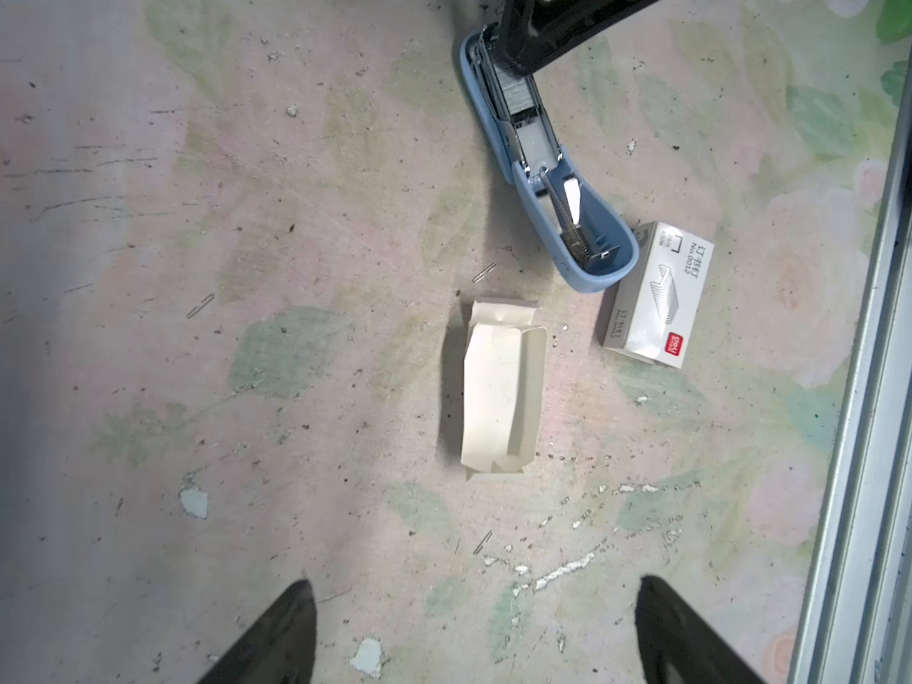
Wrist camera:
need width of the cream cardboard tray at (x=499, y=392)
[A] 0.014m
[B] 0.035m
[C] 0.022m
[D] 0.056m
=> [B] 0.035m
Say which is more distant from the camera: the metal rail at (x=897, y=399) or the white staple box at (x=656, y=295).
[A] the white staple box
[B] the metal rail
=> [B] the metal rail
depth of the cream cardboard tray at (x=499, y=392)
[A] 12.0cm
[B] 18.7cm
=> [B] 18.7cm
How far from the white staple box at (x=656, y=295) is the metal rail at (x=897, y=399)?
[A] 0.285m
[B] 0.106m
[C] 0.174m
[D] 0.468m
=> [C] 0.174m
